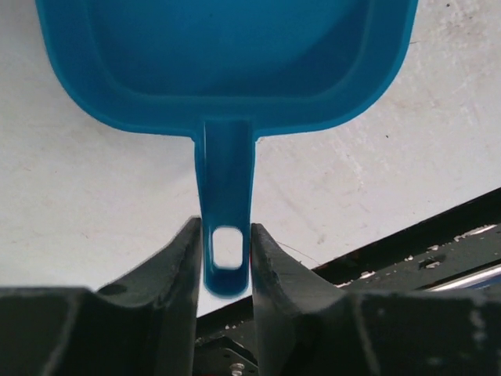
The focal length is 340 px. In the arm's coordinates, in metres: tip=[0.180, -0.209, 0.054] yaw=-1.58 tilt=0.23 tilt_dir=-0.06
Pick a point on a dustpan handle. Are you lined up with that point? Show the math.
Dustpan handle: at (225, 144)
Spot straight below the gripper: (226, 170)
Gap right in the image: about 0.000 m
Gap up in the image: about 0.043 m
Image right, in the arm's axes = (cos(yaw), sin(yaw)) = (cos(-1.58), sin(-1.58)) = (-0.009, -1.000)
Image up, in the arm's axes = (-sin(yaw), cos(yaw)) = (1.000, -0.009)
Move = gap right * image right + gap up * image up = 0.000 * (-0.009, -1.000) + 0.043 * (1.000, -0.009) = (0.043, 0.000) m
New position = tip + move = (0.180, -0.209) + (0.043, 0.000) = (0.223, -0.209) m
Distance to move = sqrt(0.043^2 + 0.000^2) = 0.043 m
Lined up (within 0.02 m)? 0.043 >= 0.02, so no
